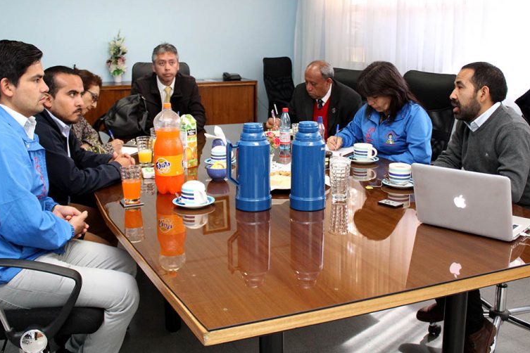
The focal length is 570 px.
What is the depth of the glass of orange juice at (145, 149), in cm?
268.2
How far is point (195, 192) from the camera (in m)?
1.98
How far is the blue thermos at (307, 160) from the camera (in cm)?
184.1
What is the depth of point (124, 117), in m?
3.62
